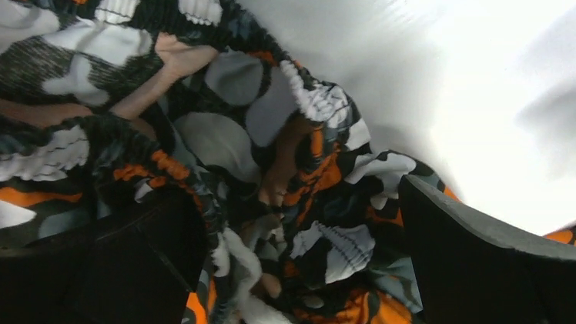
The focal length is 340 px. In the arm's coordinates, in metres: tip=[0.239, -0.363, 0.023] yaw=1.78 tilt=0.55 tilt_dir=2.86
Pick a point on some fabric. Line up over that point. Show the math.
Fabric: pixel (82, 8)
Going straight down, the gripper lands at: (306, 180)
Error right in the image ≈ -0.071 m
Error up in the image ≈ 0.072 m
Image right, in the arm's axes = (cos(yaw), sin(yaw)) = (cos(1.78), sin(1.78)) = (-0.208, 0.978)
Image up, in the arm's axes = (-sin(yaw), cos(yaw)) = (-0.978, -0.208)
Move = error right * image right + error up * image up = -0.071 * (-0.208, 0.978) + 0.072 * (-0.978, -0.208) = (-0.056, -0.084) m
Goal = tip + move = (0.239, -0.363) + (-0.056, -0.084) = (0.183, -0.447) m
Distance to move = sqrt((-0.056)^2 + (-0.084)^2) = 0.101 m
Lined up to begin with (within 0.02 m)? 0.101 >= 0.02, so no
